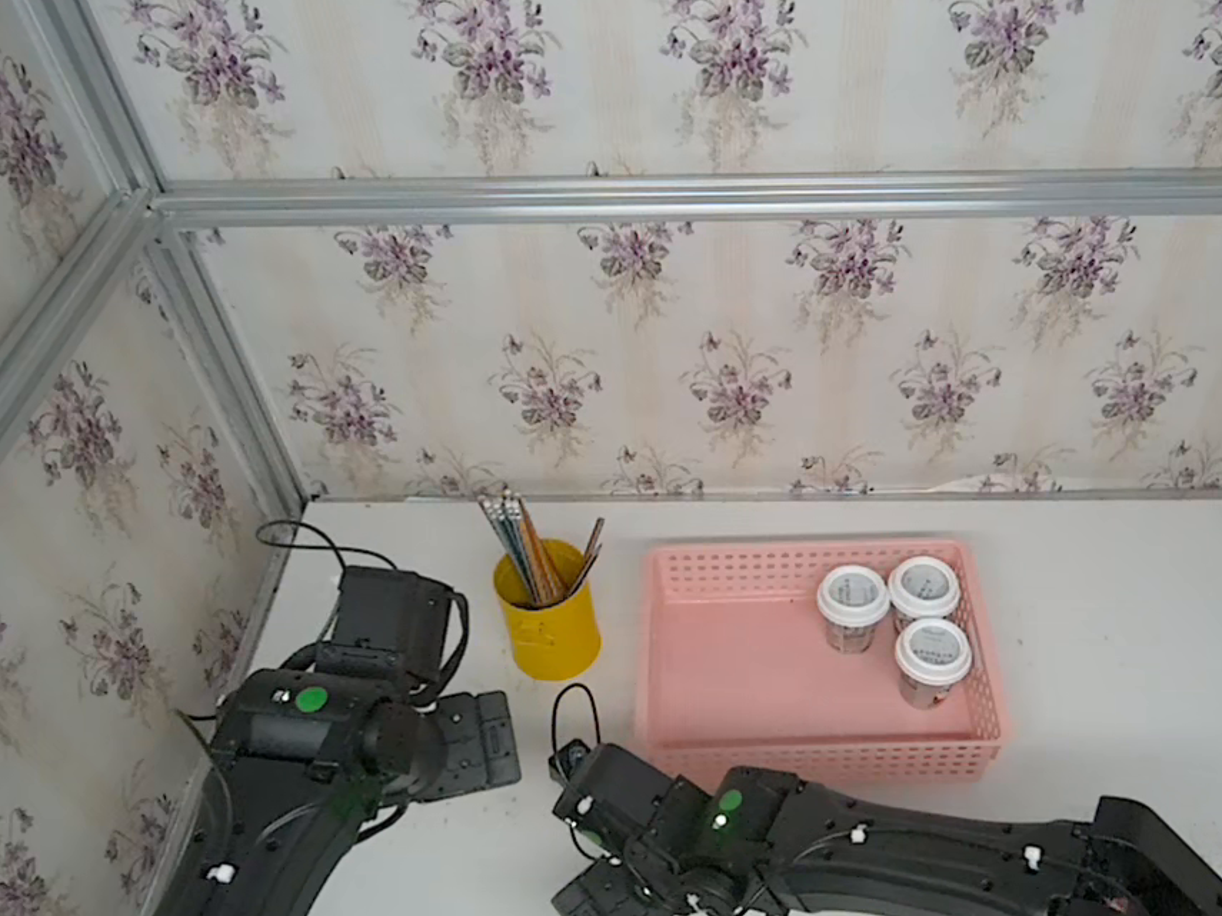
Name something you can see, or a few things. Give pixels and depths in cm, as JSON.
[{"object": "yellow metal pencil cup", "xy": [559, 636], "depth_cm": 100.2}, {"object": "pink plastic basket", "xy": [738, 669], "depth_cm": 110.3}]
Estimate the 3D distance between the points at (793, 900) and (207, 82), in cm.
84.0
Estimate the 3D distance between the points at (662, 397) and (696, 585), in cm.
21.9
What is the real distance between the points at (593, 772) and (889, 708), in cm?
45.5
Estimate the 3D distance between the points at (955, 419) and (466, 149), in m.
0.591
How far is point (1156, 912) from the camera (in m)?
0.536
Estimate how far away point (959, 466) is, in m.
1.246
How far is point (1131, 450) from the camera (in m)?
1.240
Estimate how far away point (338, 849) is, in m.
0.510
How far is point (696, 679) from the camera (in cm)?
106.4
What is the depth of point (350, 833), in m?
0.516
